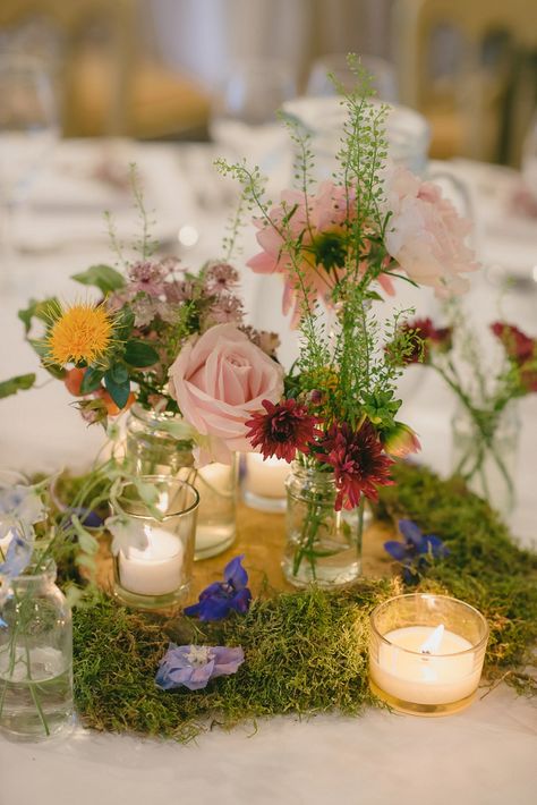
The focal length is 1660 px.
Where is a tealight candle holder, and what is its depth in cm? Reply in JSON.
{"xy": [163, 544], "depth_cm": 89.8}
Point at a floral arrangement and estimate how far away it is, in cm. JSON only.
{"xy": [341, 305], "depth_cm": 92.1}
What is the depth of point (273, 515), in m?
1.029
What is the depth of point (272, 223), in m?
0.868
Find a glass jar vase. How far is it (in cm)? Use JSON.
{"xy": [178, 463], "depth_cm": 94.1}
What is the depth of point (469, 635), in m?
0.883
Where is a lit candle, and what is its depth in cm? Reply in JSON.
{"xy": [427, 654], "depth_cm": 83.1}
